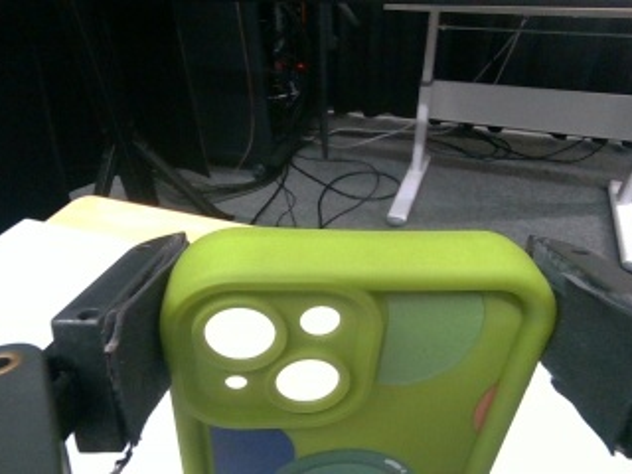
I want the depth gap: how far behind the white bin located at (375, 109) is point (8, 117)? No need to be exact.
I can't spot any white bin.
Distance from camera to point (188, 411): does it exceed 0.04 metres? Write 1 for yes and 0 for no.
1
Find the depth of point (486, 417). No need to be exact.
Around 0.1 metres.
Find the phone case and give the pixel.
(354, 364)
